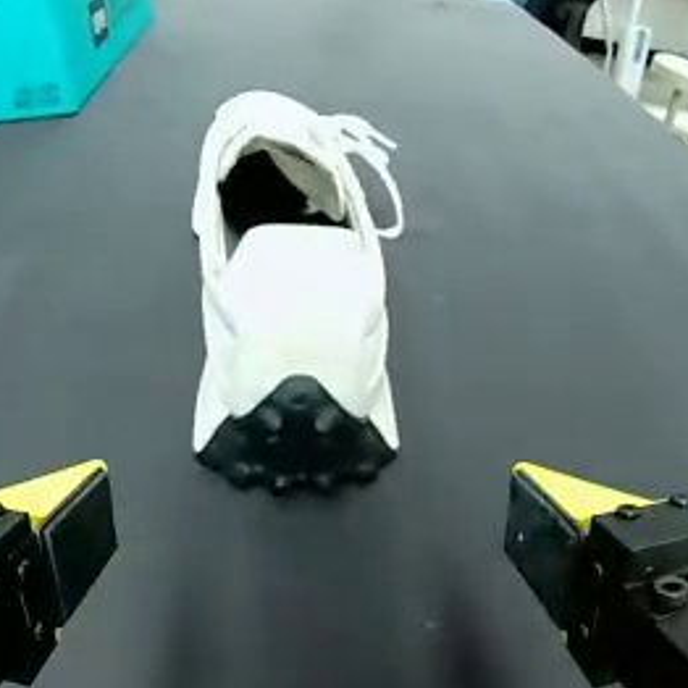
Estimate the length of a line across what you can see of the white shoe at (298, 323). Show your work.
True span: about 16.8 cm
Edges: (298, 103), (298, 484)
Span in pixels = 484 - 103 = 381 px
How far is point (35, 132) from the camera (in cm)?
49.1
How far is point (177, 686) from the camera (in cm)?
15.8
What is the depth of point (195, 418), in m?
0.255
